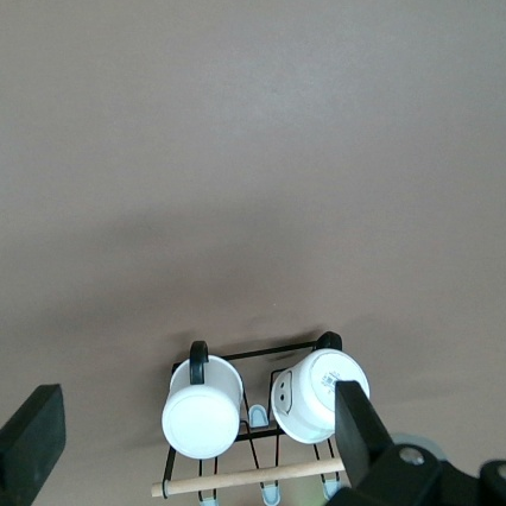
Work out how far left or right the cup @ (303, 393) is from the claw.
0.094 m right
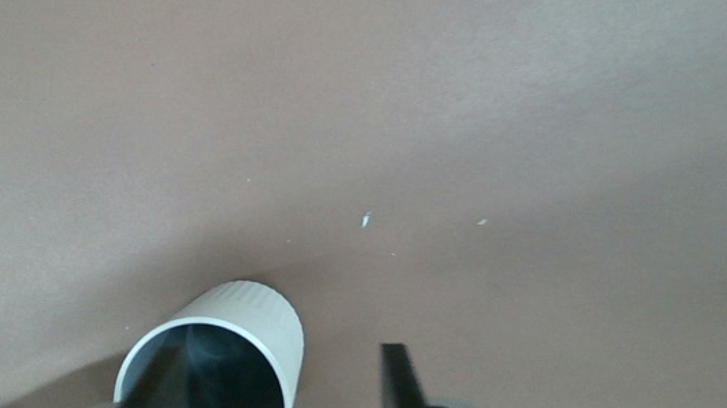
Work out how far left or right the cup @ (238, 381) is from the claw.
0.033 m left
